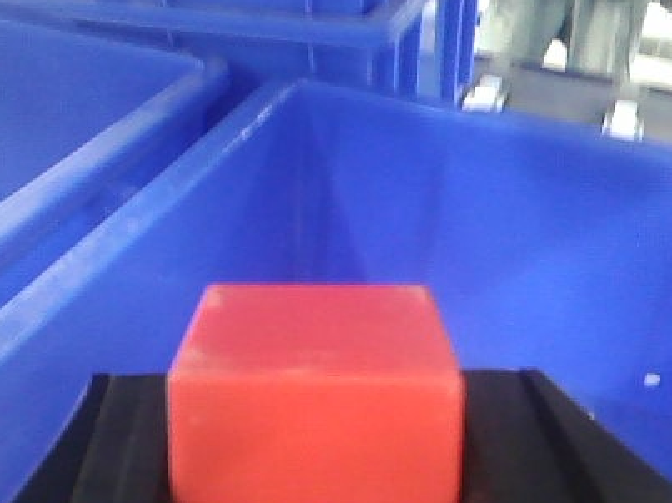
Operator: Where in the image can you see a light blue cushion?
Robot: I can't answer that: there isn't a light blue cushion in the photo.
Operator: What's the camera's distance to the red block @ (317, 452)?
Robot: 0.097 meters.
